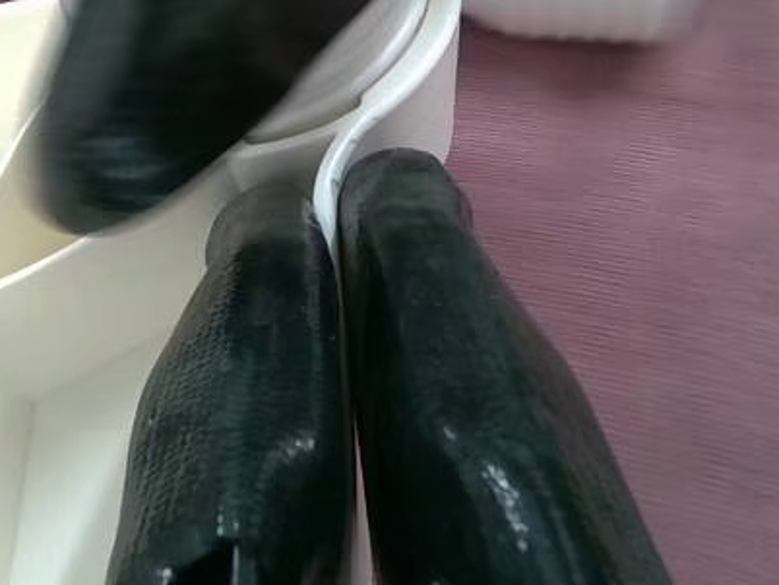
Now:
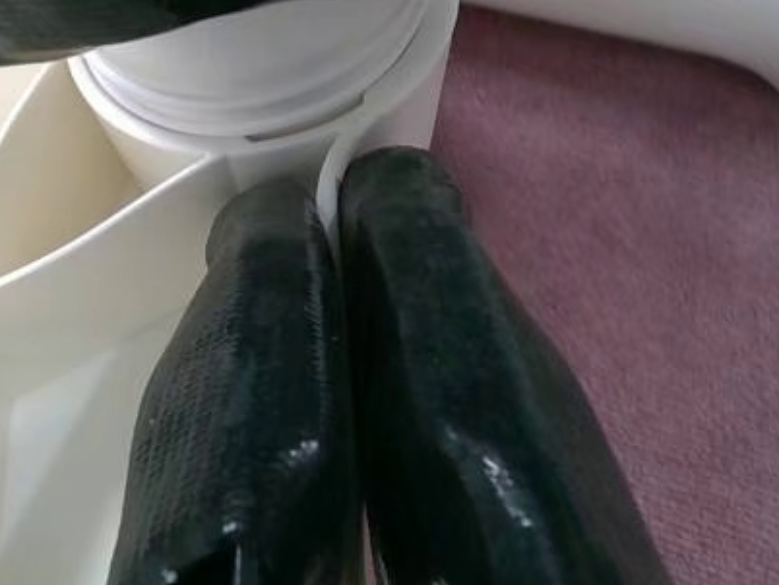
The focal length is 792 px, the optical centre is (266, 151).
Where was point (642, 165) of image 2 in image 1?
hidden
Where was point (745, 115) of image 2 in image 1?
hidden
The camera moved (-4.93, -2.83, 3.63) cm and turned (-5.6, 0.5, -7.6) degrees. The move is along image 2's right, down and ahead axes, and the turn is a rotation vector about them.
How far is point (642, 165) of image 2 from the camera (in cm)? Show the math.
Match in image 1: hidden, so can't triangulate
Depth by eye: about 14.4 cm
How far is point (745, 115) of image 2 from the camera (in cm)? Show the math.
Match in image 1: hidden, so can't triangulate
Depth by eye: about 14.7 cm
